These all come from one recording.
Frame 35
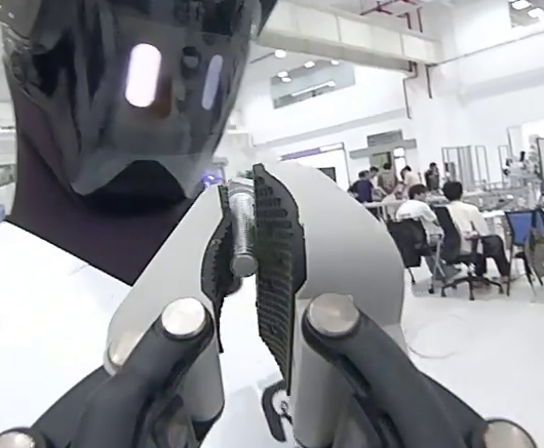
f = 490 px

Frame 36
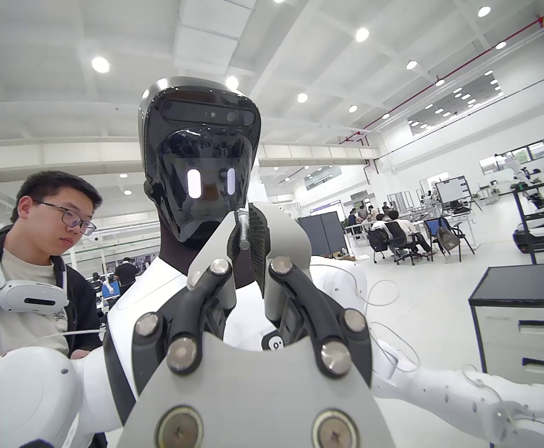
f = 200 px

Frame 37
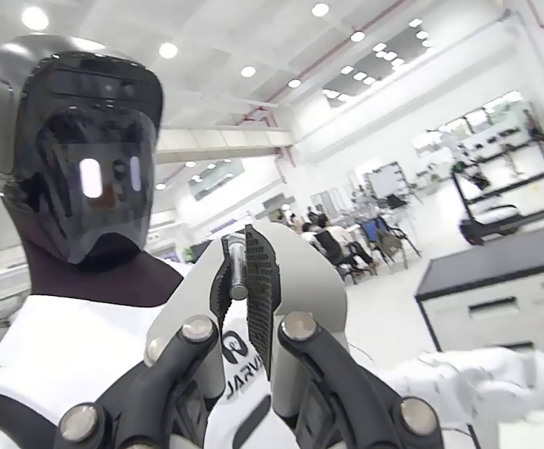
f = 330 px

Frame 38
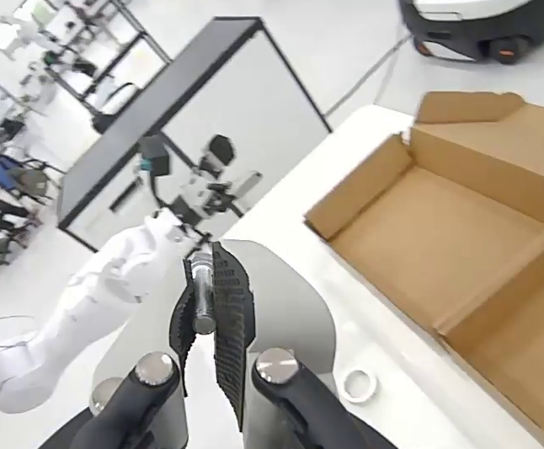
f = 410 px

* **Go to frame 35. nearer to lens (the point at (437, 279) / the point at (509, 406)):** point at (509, 406)
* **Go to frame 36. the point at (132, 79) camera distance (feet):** 10.7
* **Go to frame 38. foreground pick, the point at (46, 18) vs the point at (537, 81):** point at (537, 81)
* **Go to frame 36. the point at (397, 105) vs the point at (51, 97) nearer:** point at (51, 97)
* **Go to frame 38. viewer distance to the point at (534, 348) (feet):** 1.4
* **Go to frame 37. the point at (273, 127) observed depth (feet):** 26.1
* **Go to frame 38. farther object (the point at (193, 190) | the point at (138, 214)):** point at (138, 214)
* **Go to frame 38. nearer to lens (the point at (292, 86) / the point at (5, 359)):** point at (5, 359)
